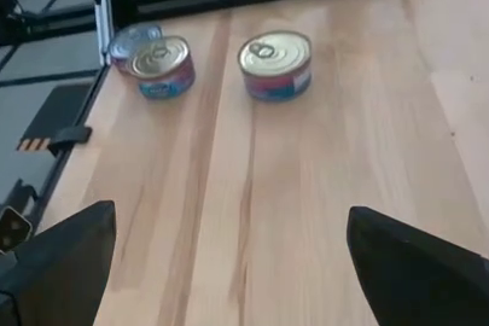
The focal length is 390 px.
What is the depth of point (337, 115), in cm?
41.8
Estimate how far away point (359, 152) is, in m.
0.379
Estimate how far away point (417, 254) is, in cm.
7.8
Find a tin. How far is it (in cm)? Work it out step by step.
Location: (274, 54)
Edge pixels: (240, 66), (309, 66)
Size in the image = 309 − 240 = 69 px
Actual size ≈ 7.6 cm
Distance from the camera = focal length × actual size / size in the image = 390 × 7.6 / 69 = 43.0 cm
